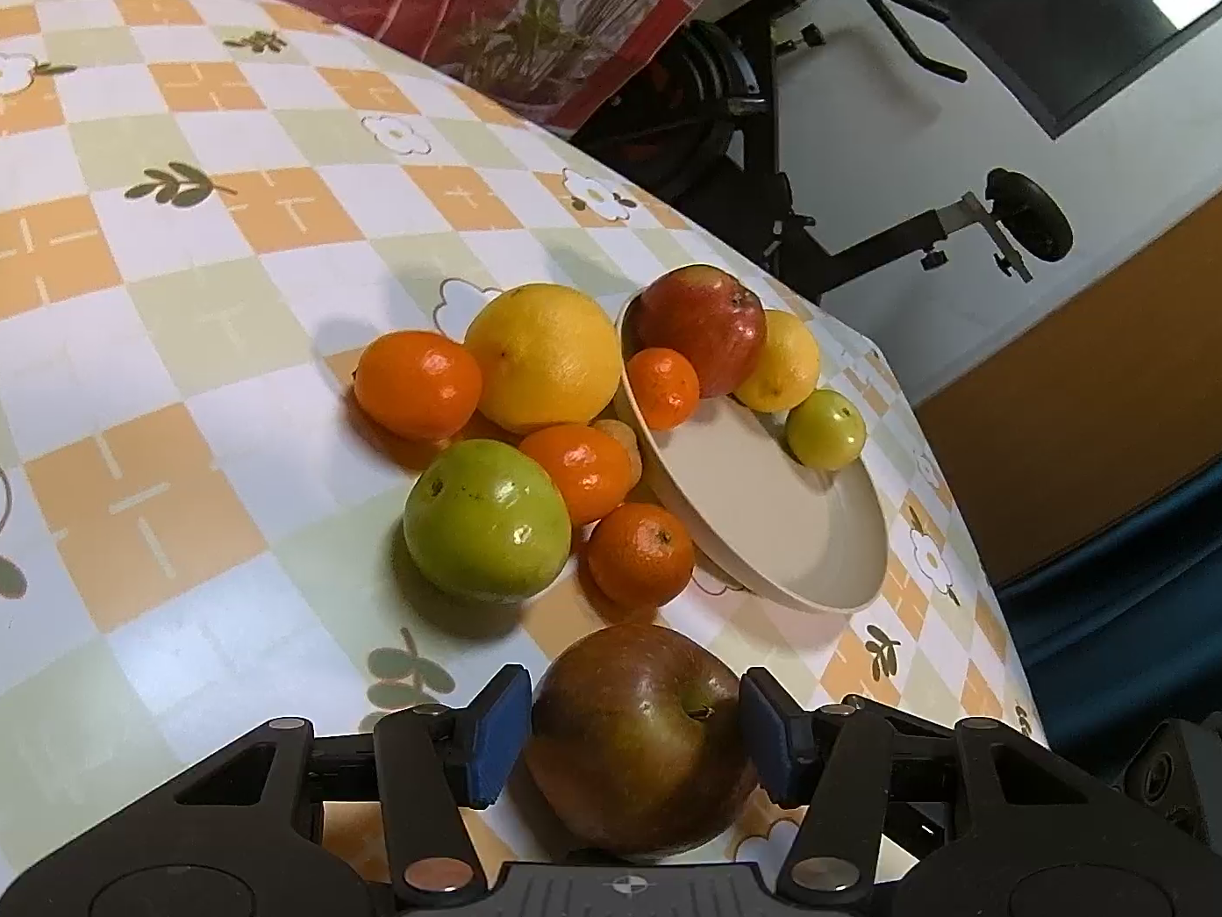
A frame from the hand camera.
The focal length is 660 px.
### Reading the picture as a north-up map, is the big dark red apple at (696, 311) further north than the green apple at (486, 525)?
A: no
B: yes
B: yes

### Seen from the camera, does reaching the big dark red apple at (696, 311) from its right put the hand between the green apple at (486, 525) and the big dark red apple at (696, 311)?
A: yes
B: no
B: no

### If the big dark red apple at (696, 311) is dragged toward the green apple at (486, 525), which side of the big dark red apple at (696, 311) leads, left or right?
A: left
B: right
A: left

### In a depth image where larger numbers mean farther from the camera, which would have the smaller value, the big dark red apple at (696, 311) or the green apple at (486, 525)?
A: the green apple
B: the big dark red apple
A: the green apple

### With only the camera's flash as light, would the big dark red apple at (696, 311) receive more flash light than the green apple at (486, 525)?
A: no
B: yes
A: no

